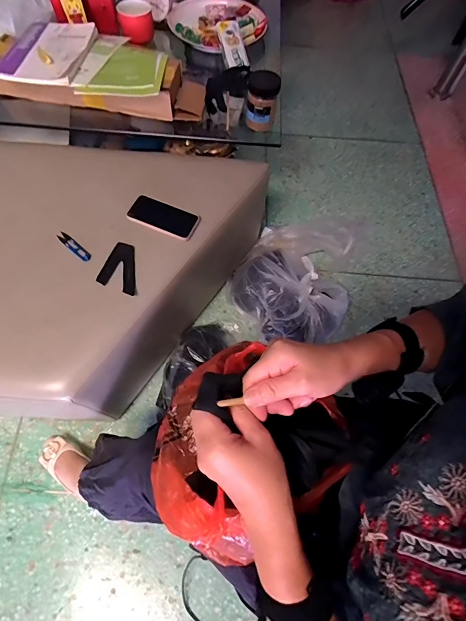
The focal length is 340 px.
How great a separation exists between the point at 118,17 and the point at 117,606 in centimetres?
157.2

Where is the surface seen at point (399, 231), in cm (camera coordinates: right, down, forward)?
(68.3, -32.4, 138.8)

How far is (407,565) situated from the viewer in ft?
0.86

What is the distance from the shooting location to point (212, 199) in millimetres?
828

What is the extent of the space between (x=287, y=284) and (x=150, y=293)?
42.4 centimetres

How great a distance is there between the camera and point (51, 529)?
2.701 ft

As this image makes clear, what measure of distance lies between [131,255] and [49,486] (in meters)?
0.63

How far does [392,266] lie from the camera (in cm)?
126.2

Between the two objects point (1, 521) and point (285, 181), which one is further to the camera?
point (285, 181)

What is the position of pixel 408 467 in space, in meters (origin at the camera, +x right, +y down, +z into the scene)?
(0.162, 0.145, 0.312)

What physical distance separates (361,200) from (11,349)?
1.36 m

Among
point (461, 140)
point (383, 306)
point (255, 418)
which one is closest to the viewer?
point (255, 418)

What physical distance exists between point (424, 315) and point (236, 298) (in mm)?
710

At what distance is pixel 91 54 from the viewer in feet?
2.82

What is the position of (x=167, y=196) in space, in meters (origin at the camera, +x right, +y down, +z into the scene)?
(-0.154, -0.270, 0.800)

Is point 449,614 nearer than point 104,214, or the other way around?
point 449,614

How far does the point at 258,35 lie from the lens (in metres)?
1.08

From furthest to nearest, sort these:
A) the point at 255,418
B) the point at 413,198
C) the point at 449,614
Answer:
1. the point at 413,198
2. the point at 255,418
3. the point at 449,614

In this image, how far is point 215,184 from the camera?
82.5 cm

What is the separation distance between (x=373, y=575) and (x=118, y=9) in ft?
4.57

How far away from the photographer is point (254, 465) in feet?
0.95

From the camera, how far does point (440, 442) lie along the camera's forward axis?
29.5 centimetres
